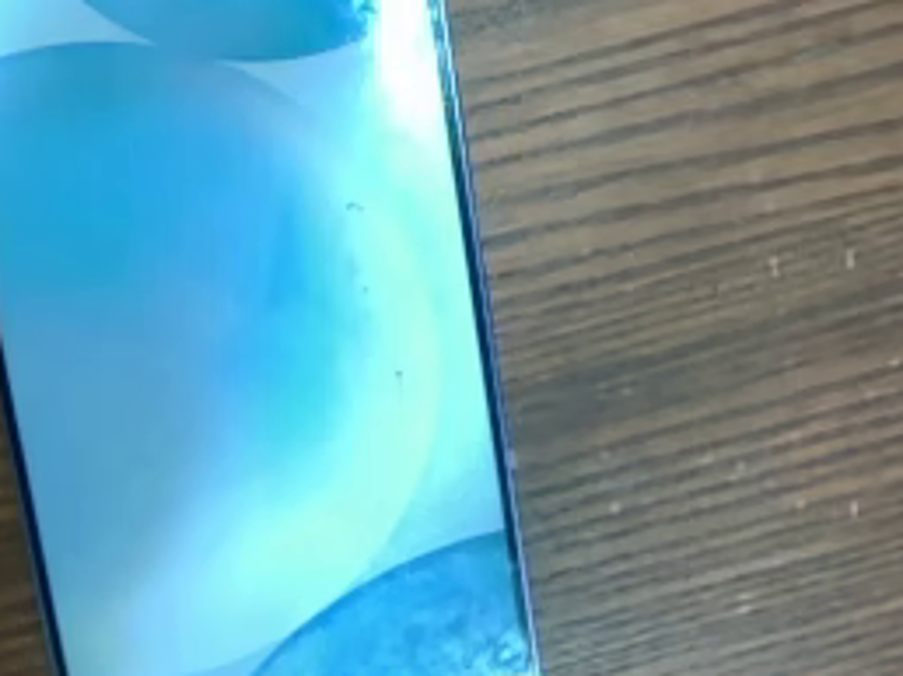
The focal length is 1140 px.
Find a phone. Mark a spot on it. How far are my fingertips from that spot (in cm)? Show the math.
Where the fingertips would meet: pixel (345, 580), depth: about 9.5 cm
Phone: pixel (194, 64), depth: about 16.8 cm
Ahead = object depth - fingertip depth = 16.8 - 9.5 = 7.3 cm
Right of the fingertips: about -2.3 cm
Down from the fingertips: about -5.0 cm
Straight-line distance = sqrt(ahead^2 + right^2 + down^2) = sqrt(7.3^2 + (-2.3)^2 + (-5.0)^2) = 9.1 cm
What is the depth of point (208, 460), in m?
0.175
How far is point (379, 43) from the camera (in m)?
0.170
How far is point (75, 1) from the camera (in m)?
0.166
